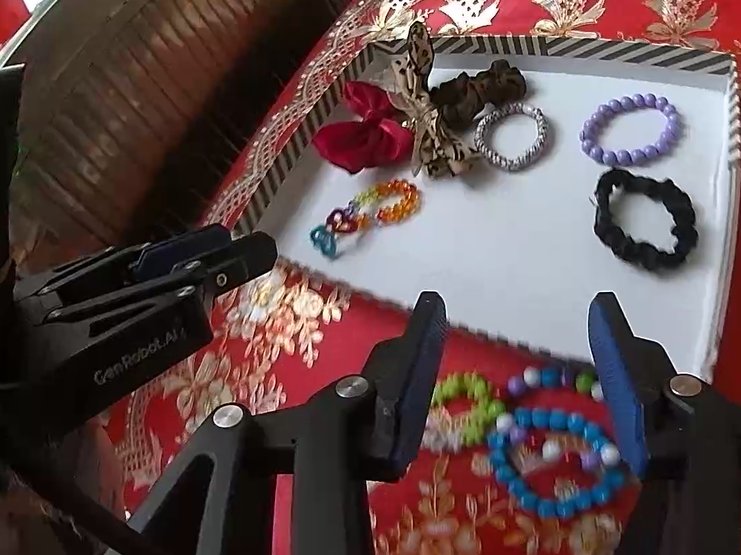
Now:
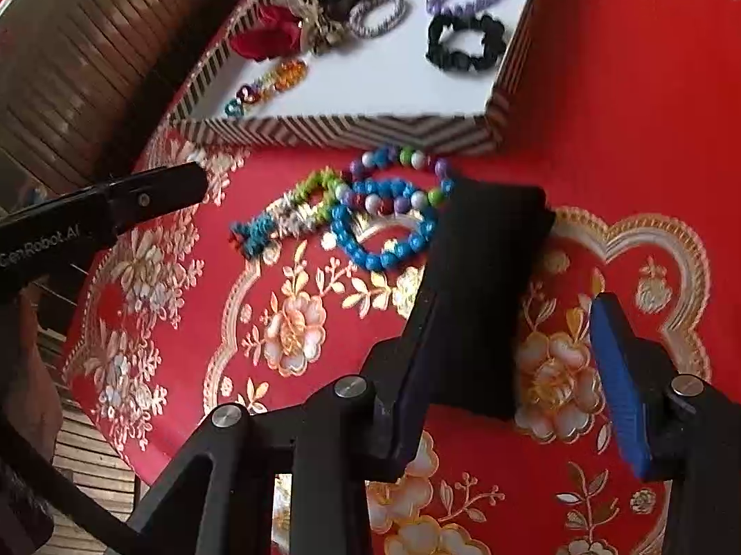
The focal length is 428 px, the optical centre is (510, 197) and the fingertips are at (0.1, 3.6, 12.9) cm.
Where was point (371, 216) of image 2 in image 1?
[545, 458]
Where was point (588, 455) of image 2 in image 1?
out of view
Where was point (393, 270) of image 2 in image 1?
[570, 518]
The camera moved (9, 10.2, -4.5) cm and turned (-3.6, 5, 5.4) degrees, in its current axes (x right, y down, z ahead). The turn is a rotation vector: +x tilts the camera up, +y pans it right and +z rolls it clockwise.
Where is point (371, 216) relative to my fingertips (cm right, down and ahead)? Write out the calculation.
In image 1: (545, 458)
Lens distortion: too large to triangulate
Depth ≈ 24.2 cm
Right of the camera ≈ -8.1 cm
Down from the camera ≈ 1.1 cm
Offset = (right, down, depth) - fingertips = (-8.1, 1.1, 24.2) - (0.1, 3.6, 12.9) = (-8.2, -2.5, 11.3) cm
Between the fingers? no
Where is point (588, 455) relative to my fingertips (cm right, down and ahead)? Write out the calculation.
In image 1: out of view, so can't triangulate
Depth ≈ 15.5 cm
Right of the camera ≈ 3.3 cm
Down from the camera ≈ 10.9 cm
Offset = (right, down, depth) - fingertips = (3.3, 10.9, 15.5) - (0.1, 3.6, 12.9) = (3.2, 7.3, 2.6) cm
Between the fingers? no
